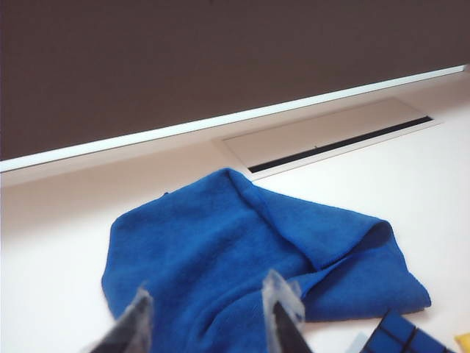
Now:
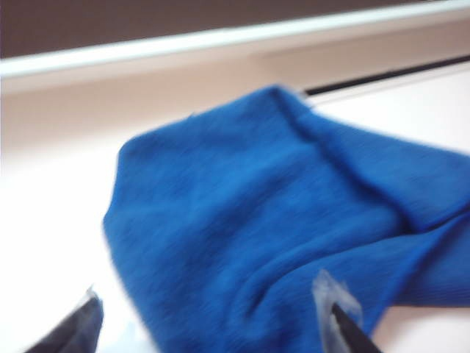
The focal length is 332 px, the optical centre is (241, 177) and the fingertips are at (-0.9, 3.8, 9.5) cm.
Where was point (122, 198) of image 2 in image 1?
[114, 261]
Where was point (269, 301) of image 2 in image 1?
[215, 324]
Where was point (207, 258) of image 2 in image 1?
[175, 300]
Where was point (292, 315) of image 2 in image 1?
[228, 333]
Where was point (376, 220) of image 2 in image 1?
[290, 264]
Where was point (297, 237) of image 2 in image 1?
[237, 280]
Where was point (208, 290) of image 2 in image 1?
[176, 322]
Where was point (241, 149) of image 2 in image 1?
[201, 218]
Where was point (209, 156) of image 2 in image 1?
[178, 225]
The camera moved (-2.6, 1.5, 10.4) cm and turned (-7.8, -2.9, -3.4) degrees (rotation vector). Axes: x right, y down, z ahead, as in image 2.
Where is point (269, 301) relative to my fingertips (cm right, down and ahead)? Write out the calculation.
Match in image 1: (215, 324)
Lens distortion: small
Corrected for the turn = (215, 324) rotated by (7.8, 2.9, 3.4) degrees = (226, 271)
Disparity in x = 226 - 269 = -43 px
Pixels from centre = 226 - 241 = -15 px
Depth = (focal length * move right - pixels from centre * move ahead) / disparity = (332 * (-2.6) - (-15) * 10.4) / (-43) = (-863.2 - (-156)) / (-43) = -707.2 / (-43) = 16.4 cm
Right of the camera = (x - centre x) * depth / focal length = (269 - 241) * 16.4 / 332 = 1.4 cm
Down from the camera = (y - centre y) * depth / focal length = (301 - 177) * 16.4 / 332 = 6.1 cm
From the fingertips = (right, down, depth) - fingertips = (1.4, 6.1, 16.4) - (-0.9, 3.8, 9.5) = (2.3, 2.3, 6.9) cm
Between the fingers? no
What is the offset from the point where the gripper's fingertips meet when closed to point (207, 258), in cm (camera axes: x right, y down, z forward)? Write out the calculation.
Match in image 1: (175, 300)
Lens distortion: small
Corrected for the turn = (175, 300) rotated by (7.8, 2.9, 3.4) degrees = (189, 247)
Disparity in x = 189 - 207 = -18 px
Pixels from centre = 189 - 241 = -52 px
Depth = (focal length * move right - pixels from centre * move ahead) / disparity = (332 * (-2.6) - (-52) * 10.4) / (-18) = (-863.2 - (-540.8)) / (-18) = -322.4 / (-18) = 17.9 cm
Right of the camera = (x - centre x) * depth / focal length = (207 - 241) * 17.9 / 332 = -1.8 cm
Down from the camera = (y - centre y) * depth / focal length = (258 - 177) * 17.9 / 332 = 4.4 cm
From the fingertips = (right, down, depth) - fingertips = (-1.8, 4.4, 17.9) - (-0.9, 3.8, 9.5) = (-0.9, 0.6, 8.4) cm
Between the fingers? no
